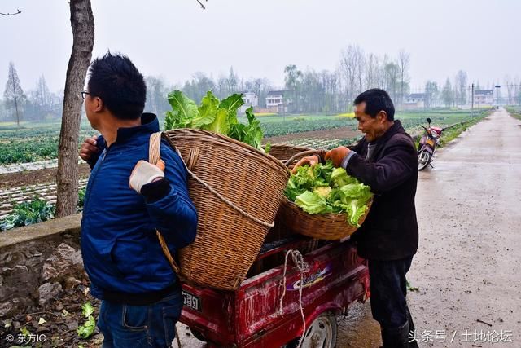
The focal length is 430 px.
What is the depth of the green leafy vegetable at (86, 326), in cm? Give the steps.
Edges: (95, 318), (79, 336)
True span ≈ 20.3 cm
Apparent span = √((95 - 79)² + (336 - 318)²) = 24 px
Depth = focal length × true span / apparent span = 430 × 20.3 / 24 = 363.7 cm
